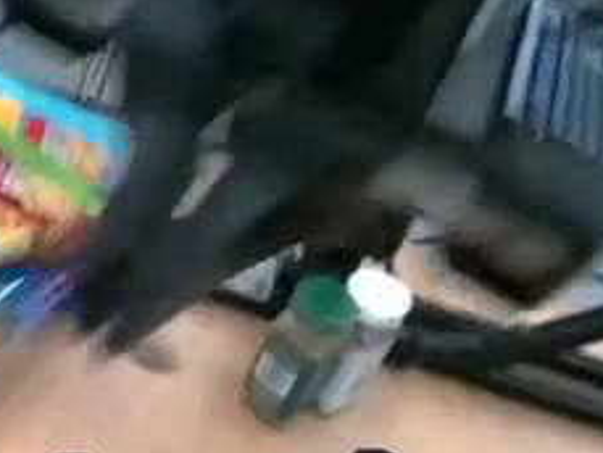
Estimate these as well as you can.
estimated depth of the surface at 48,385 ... 22.1 inches
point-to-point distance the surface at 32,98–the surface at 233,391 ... 10.1 inches
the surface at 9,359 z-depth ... 22.3 inches
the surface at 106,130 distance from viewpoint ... 23.3 inches
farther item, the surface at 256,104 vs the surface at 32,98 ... The surface at 32,98
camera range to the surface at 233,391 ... 24.6 inches
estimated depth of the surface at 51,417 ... 21.3 inches
